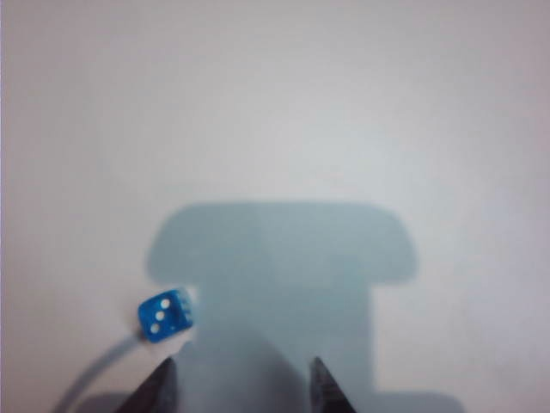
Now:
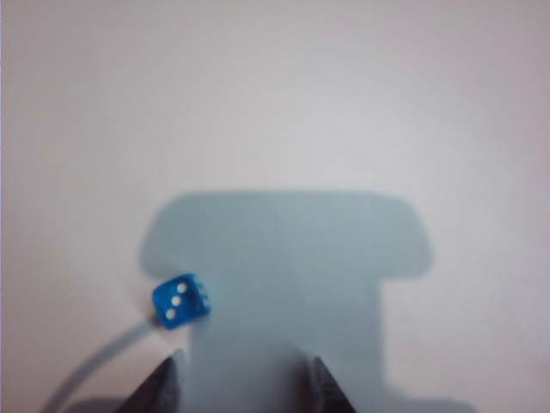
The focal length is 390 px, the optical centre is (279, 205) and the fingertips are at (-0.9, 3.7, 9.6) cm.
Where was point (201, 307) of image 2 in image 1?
[183, 321]
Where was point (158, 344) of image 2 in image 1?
[145, 357]
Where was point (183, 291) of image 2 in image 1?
[166, 306]
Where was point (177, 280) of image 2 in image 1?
[161, 296]
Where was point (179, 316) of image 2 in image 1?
[163, 330]
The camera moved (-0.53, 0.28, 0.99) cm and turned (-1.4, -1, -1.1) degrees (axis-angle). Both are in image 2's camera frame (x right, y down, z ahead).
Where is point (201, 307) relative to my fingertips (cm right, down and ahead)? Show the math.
Same point in image 1: (183, 321)
Lens distortion: small
Corrected for the turn = (183, 321) rotated by (1.4, 1, 1.1) degrees = (189, 308)
Parallax in x = 189 - 201 = -12 px
Pixels from centre = 189 - 279 = -90 px
Depth = (focal length × move right - pixels from centre × move ahead) / parallax = (390 × (-0.53) - (-90) × 0.99) / (-12) = (-206.7 - (-89.1)) / (-12) = -117.6 / (-12) = 9.8 cm
Right of the camera = (x - centre x) × depth / focal length = (201 - 279) × 9.8 / 390 = -2.0 cm
Down from the camera = (y - centre y) × depth / focal length = (307 - 205) × 9.8 / 390 = 2.6 cm
From the fingertips = (right, down, depth) - fingertips = (-2.0, 2.6, 9.8) - (-0.9, 3.7, 9.6) = (-1.1, -1.1, 0.2) cm
Would closing now pinch that exact spot? maybe
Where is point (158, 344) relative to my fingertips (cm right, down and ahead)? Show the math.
Same point in image 1: (145, 357)
Lens distortion: small
Corrected for the turn = (145, 357) rotated by (1.4, 1, 1.1) degrees = (151, 343)
Parallax in x = 151 - 158 = -7 px, too small to triangulate
Estimated depth ≈ 10.9 cm
Right of the camera = (x - centre x) × depth / focal length = (158 - 279) × 10.9 / 390 = -3.4 cm
Down from the camera = (y - centre y) × depth / focal length = (344 - 205) × 10.9 / 390 = 3.9 cm
From the fingertips = (right, down, depth) - fingertips = (-3.4, 3.9, 10.9) - (-0.9, 3.7, 9.6) = (-2.5, 0.2, 1.3) cm
Would closing now pinch that exact spot? maybe
